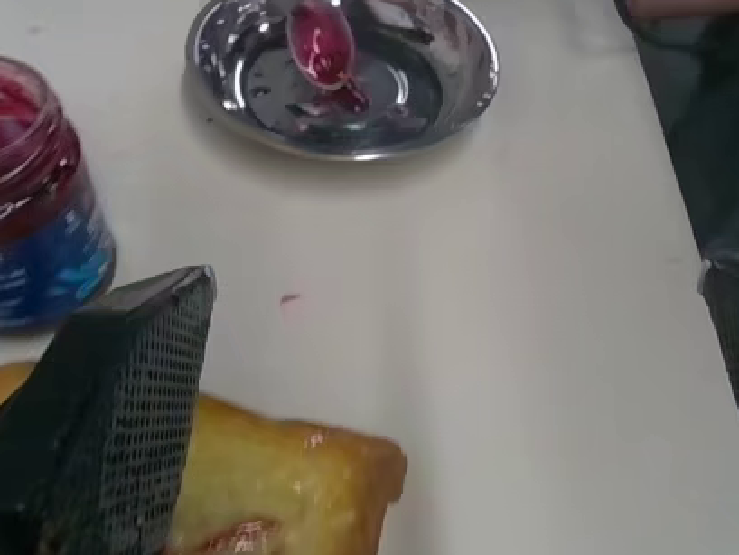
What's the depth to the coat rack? I can't find the coat rack in this picture.
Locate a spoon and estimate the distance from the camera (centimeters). 309,18, 32.0 cm
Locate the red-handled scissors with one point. I can't spot any red-handled scissors.
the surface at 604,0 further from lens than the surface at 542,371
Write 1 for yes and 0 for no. 1
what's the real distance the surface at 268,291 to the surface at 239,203 My estimate is 4.6 cm.
